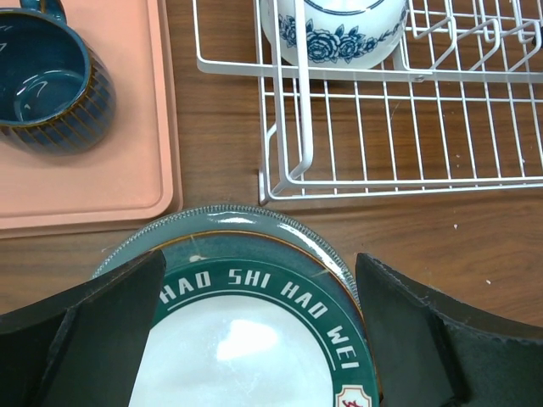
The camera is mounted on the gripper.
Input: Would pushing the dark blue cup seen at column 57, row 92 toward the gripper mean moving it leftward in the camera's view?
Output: no
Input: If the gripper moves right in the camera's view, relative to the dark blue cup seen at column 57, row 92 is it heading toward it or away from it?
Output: away from it
